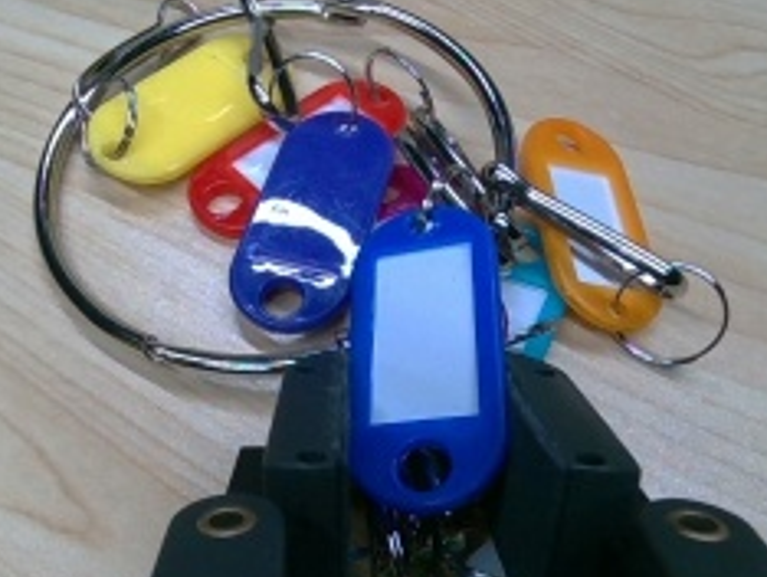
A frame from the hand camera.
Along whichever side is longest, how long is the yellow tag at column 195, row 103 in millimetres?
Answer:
32 millimeters
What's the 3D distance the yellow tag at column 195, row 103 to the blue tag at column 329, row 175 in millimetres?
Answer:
33 millimeters
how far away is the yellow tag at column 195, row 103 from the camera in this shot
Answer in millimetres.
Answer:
137 millimeters
